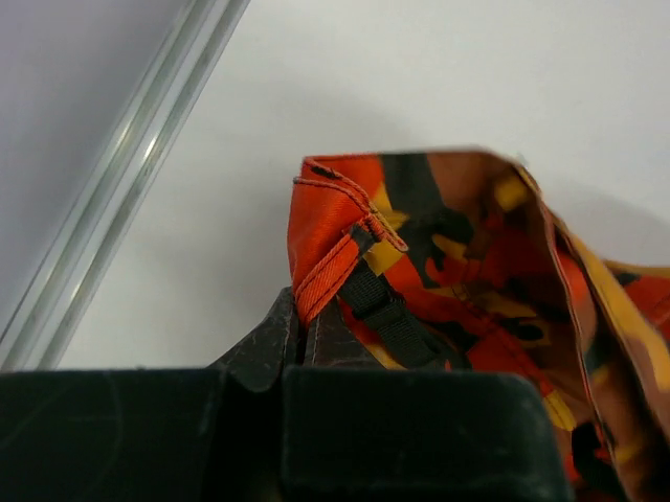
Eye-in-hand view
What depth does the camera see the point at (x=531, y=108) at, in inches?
about 12.6in
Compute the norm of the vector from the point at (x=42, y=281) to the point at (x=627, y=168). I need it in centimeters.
about 46.4cm
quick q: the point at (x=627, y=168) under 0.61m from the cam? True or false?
true
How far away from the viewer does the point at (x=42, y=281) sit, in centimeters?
about 30.7cm
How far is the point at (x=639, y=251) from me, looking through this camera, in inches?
about 12.8in
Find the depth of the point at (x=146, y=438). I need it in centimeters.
about 3.2cm
